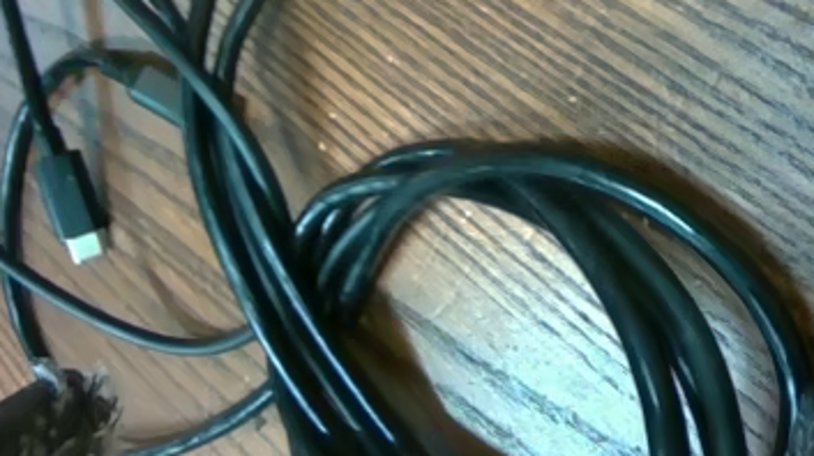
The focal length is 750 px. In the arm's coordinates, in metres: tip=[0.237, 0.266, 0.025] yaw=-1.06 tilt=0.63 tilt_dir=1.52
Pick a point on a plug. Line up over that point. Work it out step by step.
Plug: pixel (68, 192)
Where the gripper would land: (575, 329)
Gap right in the picture: about -0.141 m
Gap up in the picture: about 0.010 m
Picture right, in the arm's axes = (cos(yaw), sin(yaw)) = (cos(-1.06), sin(-1.06)) = (0.489, -0.872)
Picture up, in the arm's axes = (-sin(yaw), cos(yaw)) = (0.872, 0.489)
Move = gap right * picture right + gap up * picture up = -0.141 * (0.489, -0.872) + 0.010 * (0.872, 0.489) = (-0.060, 0.128) m
Goal = tip + move = (0.237, 0.266) + (-0.060, 0.128) = (0.177, 0.394) m
Length of the move = sqrt((-0.060)^2 + 0.128^2) = 0.141 m
Already lined up (within 0.02 m)? 0.141 >= 0.02, so no
